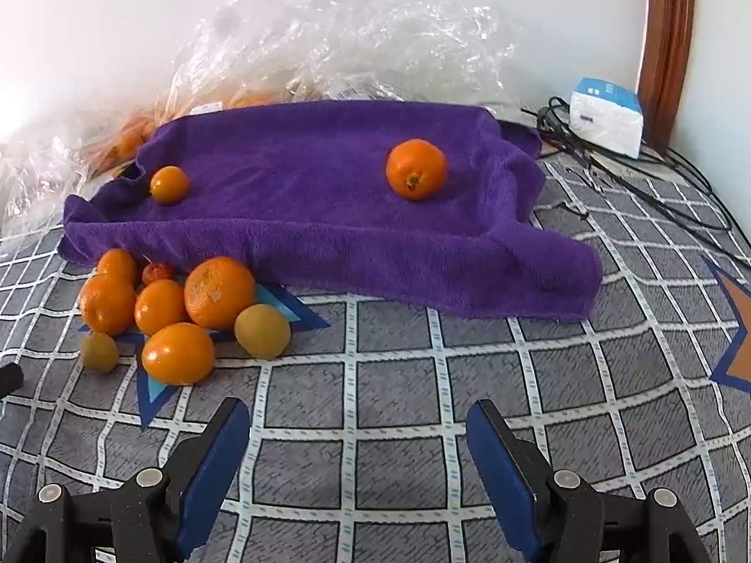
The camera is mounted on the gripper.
Operator: Jaw opening for the yellow fruit at (262, 329)?
(A) 15 mm
(B) 27 mm
Robot: (B) 27 mm
Operator: At what distance from the camera does the purple towel appear?
(A) 181 mm
(B) 122 mm
(C) 269 mm
Robot: (C) 269 mm
Operator: How far into the scene is the larger orange at (105, 299), counting from the camera?
(A) 812 mm
(B) 86 mm
(C) 384 mm
(D) 182 mm
Robot: (D) 182 mm
Operator: camera to the small orange at (415, 169) distance pls
(A) 107 mm
(B) 225 mm
Robot: (B) 225 mm
